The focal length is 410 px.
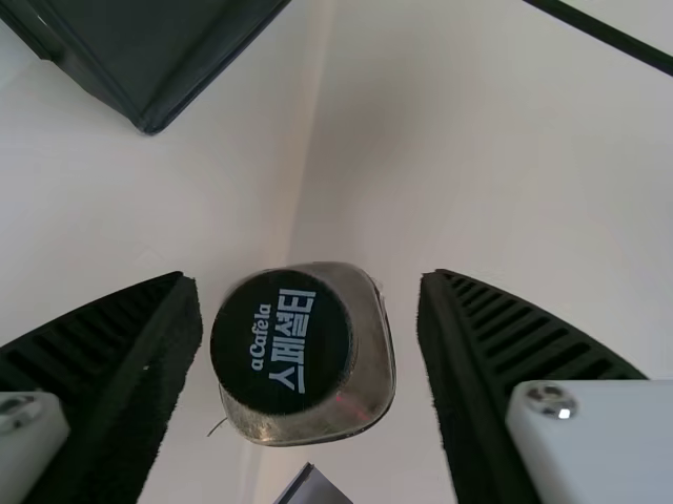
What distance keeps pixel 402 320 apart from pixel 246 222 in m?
0.128

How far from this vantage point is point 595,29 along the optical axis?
1.063 ft

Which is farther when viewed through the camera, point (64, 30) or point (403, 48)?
point (403, 48)

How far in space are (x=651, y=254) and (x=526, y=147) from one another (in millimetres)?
110

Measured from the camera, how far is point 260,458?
0.251m

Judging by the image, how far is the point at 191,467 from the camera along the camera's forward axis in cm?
25.1

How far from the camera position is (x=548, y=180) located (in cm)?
29.2

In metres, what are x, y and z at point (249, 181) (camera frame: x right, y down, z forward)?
(-0.063, -0.047, 0.301)

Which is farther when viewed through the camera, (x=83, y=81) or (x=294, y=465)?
(x=83, y=81)

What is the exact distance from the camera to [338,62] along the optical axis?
1.067 ft

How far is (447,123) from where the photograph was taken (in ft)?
1.008

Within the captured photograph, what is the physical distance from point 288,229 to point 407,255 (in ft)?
0.278

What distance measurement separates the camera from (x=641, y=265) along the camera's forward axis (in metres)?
0.273

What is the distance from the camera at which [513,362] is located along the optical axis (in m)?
0.081

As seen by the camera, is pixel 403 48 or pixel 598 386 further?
pixel 403 48

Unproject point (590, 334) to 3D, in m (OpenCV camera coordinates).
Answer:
(0.164, 0.057, 0.263)

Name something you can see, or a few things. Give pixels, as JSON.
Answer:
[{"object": "coffee bottle", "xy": [281, 340]}]

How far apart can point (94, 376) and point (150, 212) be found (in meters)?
0.240
